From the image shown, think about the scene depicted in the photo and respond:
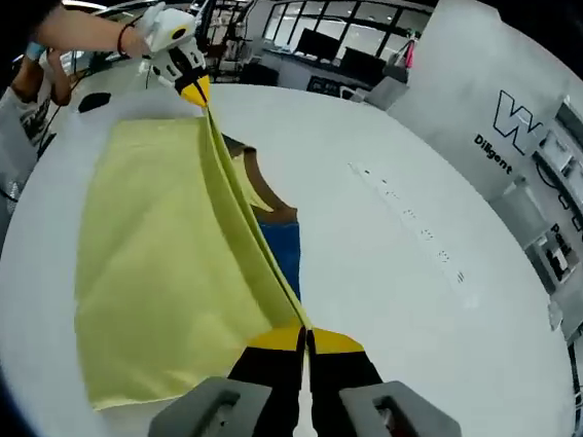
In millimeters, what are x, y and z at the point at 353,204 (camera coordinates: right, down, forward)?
(79, -19, 269)

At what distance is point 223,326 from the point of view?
125mm

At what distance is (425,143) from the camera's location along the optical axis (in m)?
0.72

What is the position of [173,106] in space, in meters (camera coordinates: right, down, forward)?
(-0.244, -0.232, 0.355)

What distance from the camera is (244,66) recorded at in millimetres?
2229

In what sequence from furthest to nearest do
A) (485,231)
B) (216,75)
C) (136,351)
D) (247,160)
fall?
(216,75) → (485,231) → (247,160) → (136,351)

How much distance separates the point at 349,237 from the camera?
22.6cm

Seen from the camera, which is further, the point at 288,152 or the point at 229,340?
the point at 288,152

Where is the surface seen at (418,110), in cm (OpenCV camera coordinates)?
(144.3, -127.3, 196.8)

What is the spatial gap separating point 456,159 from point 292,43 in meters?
4.73

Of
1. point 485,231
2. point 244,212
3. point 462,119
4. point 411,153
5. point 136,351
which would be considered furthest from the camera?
point 462,119

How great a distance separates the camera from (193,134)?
0.899ft

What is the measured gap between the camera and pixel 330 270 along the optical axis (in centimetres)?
18.9

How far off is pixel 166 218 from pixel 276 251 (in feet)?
0.34

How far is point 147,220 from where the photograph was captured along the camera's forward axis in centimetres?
16.4

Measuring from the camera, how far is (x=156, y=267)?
0.14m

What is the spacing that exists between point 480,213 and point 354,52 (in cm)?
358.8

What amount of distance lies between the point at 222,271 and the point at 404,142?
66.4 cm

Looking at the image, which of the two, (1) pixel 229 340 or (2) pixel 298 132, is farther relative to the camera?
(2) pixel 298 132

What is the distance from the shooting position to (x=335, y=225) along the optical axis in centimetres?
23.3

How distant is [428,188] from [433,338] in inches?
13.31

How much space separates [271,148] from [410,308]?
0.908 ft

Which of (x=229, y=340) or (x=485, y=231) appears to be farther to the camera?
(x=485, y=231)
